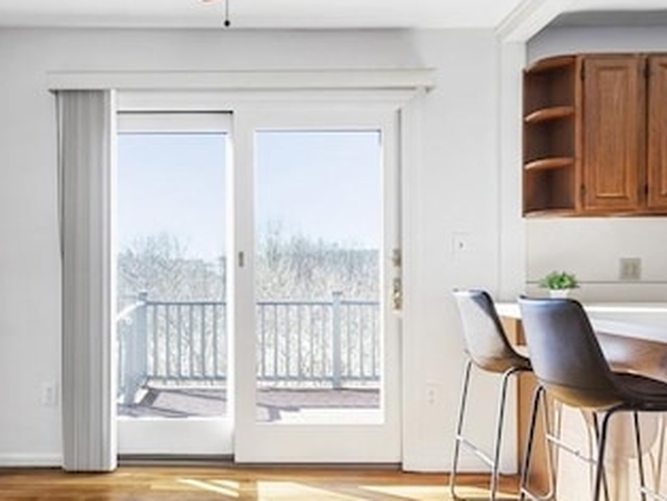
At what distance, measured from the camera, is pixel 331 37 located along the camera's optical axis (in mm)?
3971

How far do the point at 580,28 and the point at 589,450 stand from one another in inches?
93.1

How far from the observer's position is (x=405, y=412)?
3.94m

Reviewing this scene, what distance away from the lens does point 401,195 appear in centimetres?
401

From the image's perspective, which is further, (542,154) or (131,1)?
(542,154)

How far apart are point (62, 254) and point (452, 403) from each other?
226cm

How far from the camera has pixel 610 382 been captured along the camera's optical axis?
212 cm

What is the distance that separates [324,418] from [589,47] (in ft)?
8.24

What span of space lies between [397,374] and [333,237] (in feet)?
2.72

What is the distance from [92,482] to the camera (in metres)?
3.45

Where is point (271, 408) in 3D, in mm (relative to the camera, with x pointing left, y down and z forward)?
(350, 875, 3918)

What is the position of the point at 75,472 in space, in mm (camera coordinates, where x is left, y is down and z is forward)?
(1370, 1178, 3611)

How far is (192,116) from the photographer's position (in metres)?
3.94

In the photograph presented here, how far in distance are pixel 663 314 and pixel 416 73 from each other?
1861mm

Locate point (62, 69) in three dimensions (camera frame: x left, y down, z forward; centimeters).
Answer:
(146, -98, 374)

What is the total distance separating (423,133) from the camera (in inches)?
158

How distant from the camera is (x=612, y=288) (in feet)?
13.7

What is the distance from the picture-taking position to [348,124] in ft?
13.2

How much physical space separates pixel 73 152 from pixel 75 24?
2.25 ft
